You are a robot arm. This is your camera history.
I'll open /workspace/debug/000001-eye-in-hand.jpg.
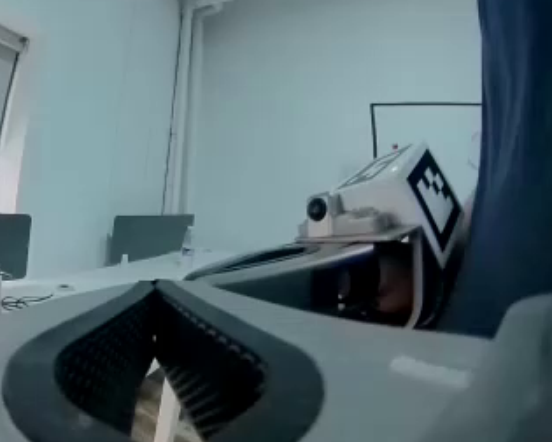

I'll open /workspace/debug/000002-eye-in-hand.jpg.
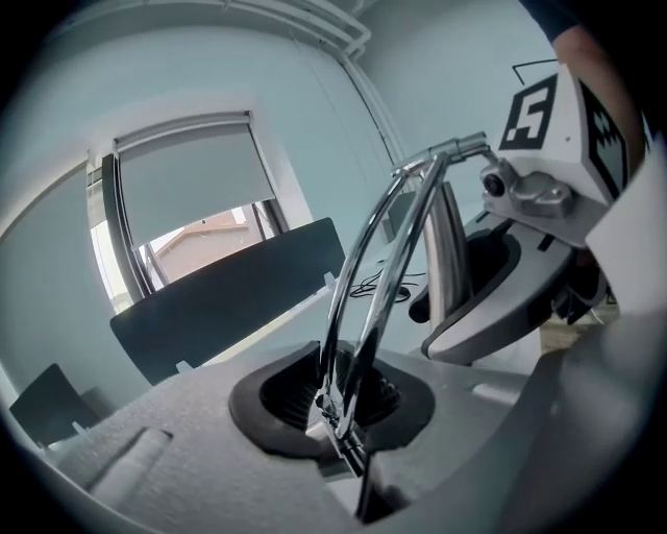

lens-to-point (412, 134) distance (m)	1.16
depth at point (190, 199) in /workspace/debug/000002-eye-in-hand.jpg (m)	0.53
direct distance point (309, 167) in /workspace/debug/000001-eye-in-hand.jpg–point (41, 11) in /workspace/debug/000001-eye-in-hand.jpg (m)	1.81
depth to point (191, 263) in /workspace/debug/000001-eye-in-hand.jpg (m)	1.41
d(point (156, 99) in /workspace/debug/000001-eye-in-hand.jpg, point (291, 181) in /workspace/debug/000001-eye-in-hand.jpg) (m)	1.08
